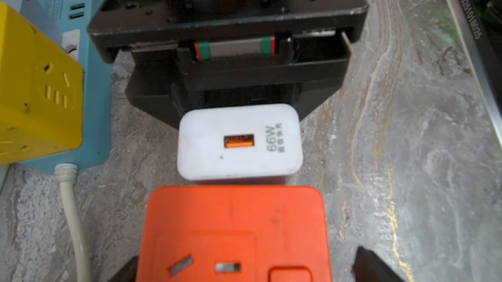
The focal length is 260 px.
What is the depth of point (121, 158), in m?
0.190
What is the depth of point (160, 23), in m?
0.090
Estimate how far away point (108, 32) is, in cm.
9.0
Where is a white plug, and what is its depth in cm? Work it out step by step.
Position in the image: (237, 144)
Edge pixels: (178, 143), (301, 143)
Size in pixels = 301 − 178 = 123 px
Physical size ≈ 4.6 cm
Depth = focal length × physical size / size in pixels = 260 × 4.6 / 123 = 9.7 cm
